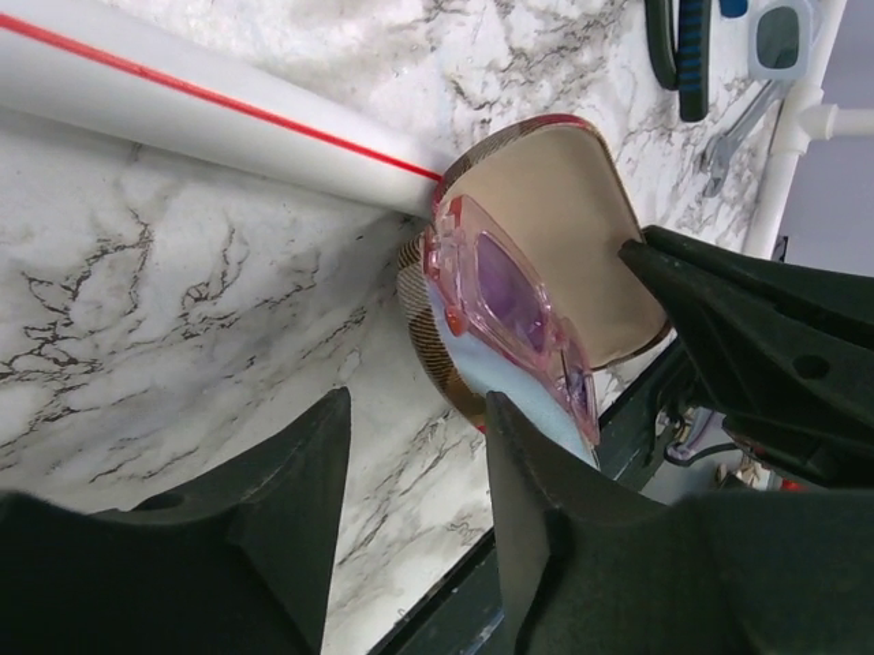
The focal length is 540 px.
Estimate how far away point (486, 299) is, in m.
0.177
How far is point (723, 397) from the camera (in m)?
0.215
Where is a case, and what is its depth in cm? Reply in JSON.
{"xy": [544, 178], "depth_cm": 17.9}
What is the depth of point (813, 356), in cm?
16.0
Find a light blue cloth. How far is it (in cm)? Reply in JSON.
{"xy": [484, 369], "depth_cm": 17.7}
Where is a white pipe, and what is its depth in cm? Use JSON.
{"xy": [83, 64], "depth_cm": 10.0}
